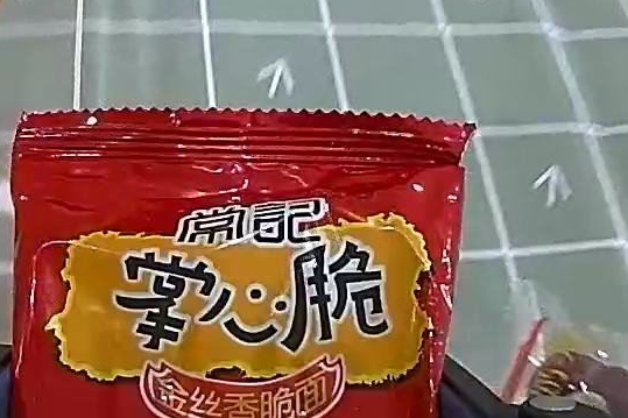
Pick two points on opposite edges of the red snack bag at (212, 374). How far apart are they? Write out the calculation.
Real size ≈ 6.4 cm
Opposite edges: (14, 370), (438, 380)
Size in the image = √((438 − 14)² + (380 − 370)²) = 424 px
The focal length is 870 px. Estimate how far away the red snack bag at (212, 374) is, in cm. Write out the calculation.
Distance from the camera = focal length × real size ÷ size in the image = 870 × 6.4 ÷ 424 = 13.1 cm
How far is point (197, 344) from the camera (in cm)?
12.7
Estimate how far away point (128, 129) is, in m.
0.149
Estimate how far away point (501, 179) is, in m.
0.298
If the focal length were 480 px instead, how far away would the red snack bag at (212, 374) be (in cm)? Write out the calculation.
Distance from the camera = focal length × real size ÷ size in the image = 480 × 6.4 ÷ 424 = 7.2 cm
